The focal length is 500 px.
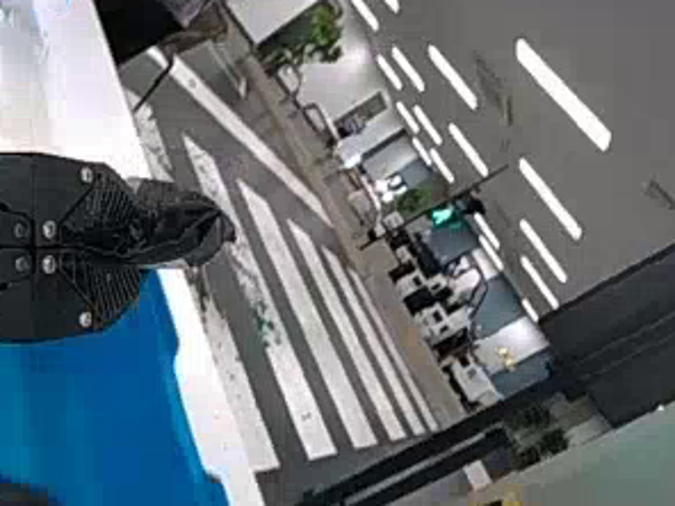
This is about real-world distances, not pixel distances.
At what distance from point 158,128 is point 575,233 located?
526.7cm

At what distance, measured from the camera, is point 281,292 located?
345.2 cm

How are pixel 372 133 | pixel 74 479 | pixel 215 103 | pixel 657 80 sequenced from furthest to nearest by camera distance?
pixel 372 133 > pixel 215 103 > pixel 657 80 > pixel 74 479

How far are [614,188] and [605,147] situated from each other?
562 millimetres

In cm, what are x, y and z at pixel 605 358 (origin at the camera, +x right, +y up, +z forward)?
(69.1, -27.5, 133.6)

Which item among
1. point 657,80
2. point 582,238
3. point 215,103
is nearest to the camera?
point 657,80

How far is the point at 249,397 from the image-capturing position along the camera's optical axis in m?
2.22

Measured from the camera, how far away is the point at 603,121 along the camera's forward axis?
4074 millimetres

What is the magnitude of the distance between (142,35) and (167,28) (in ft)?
0.38

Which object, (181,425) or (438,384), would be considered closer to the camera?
(181,425)

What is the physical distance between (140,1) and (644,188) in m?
3.90

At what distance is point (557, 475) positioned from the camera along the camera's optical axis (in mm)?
2007

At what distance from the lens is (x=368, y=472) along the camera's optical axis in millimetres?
1443

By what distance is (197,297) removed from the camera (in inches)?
89.34

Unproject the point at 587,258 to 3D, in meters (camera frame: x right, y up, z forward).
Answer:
(3.137, -0.070, 6.476)

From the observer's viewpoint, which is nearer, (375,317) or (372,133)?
(375,317)

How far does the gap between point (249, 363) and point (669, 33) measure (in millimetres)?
2866

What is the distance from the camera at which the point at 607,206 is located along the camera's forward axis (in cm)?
499.7

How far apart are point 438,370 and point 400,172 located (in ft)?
10.83

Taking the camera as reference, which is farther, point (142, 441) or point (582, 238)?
point (582, 238)

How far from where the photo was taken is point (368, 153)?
843.8 centimetres

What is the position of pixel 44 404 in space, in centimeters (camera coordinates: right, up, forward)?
(-18.4, -9.6, 29.8)

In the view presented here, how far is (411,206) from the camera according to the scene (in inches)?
332.44
